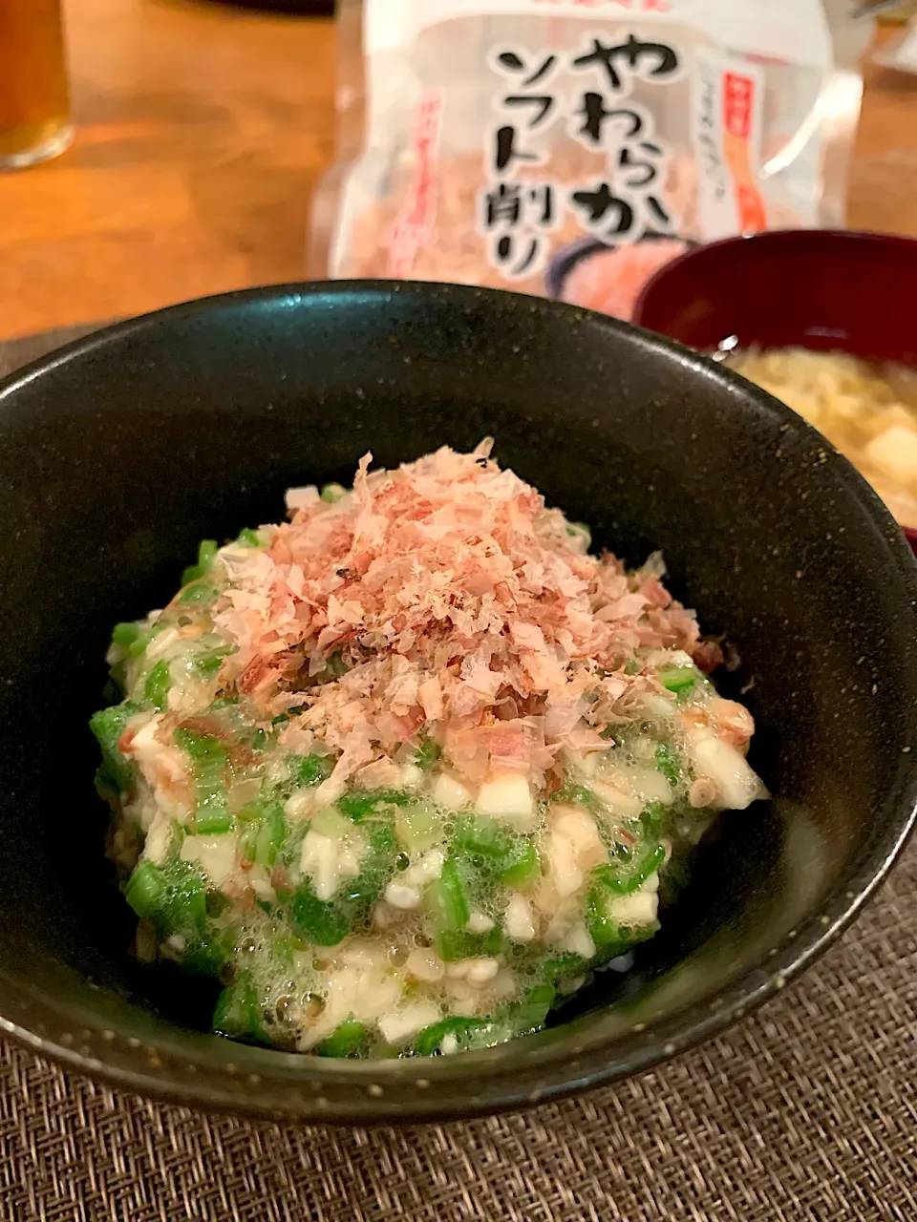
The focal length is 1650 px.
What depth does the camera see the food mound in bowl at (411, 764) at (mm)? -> 224
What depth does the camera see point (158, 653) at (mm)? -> 247
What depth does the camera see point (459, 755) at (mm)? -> 223
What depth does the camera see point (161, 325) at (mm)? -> 262
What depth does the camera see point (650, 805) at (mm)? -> 230
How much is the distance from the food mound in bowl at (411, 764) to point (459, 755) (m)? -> 0.007
